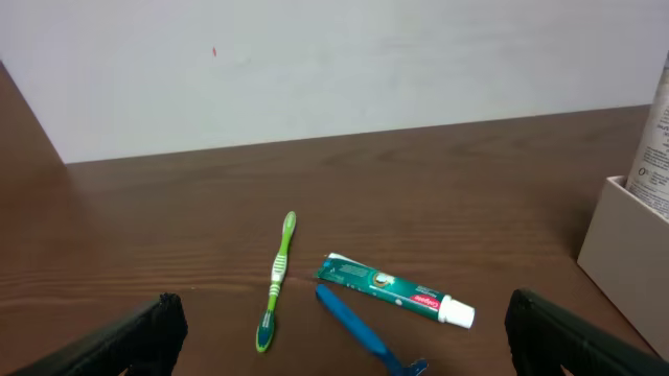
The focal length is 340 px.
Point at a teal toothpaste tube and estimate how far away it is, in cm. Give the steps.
Location: (342, 271)
Endpoints: (323, 264), (472, 318)
Apparent size = √((472 − 323)² + (318 − 264)²) = 158 px
Physical size ≈ 14.0 cm
Depth = focal length × physical size / apparent size = 340 × 14.0 / 158 = 30.1 cm
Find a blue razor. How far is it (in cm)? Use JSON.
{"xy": [338, 308], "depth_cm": 27.9}
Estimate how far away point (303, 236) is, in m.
0.384
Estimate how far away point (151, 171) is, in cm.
57.1
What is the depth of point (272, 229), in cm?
40.2
